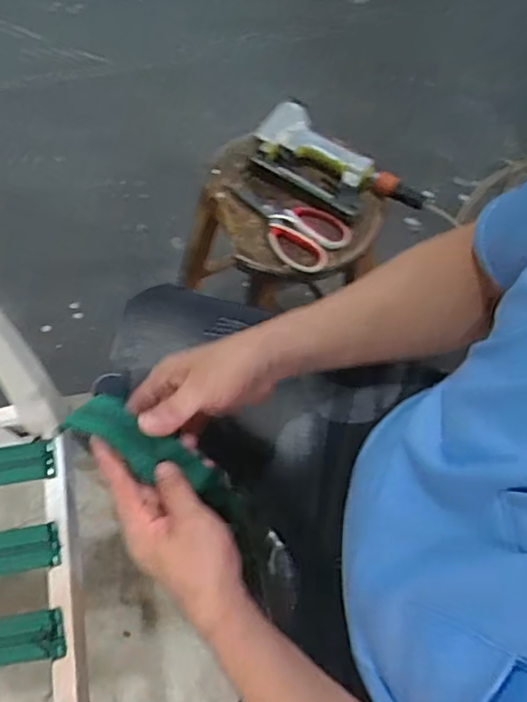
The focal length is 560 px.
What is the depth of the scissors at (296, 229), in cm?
76.1
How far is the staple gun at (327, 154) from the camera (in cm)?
75.7
